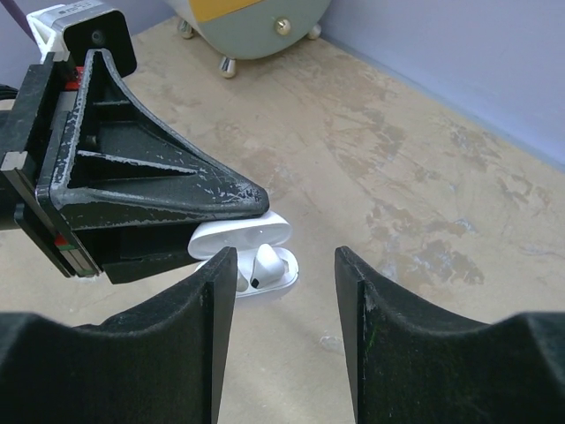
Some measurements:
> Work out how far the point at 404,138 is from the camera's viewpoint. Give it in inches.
16.8
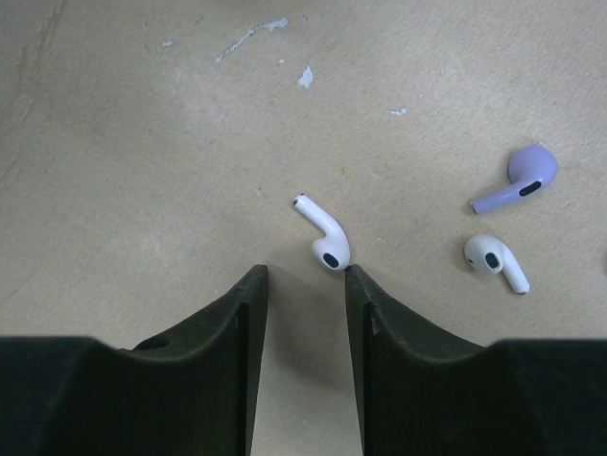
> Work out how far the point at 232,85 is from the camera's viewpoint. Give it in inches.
5.6
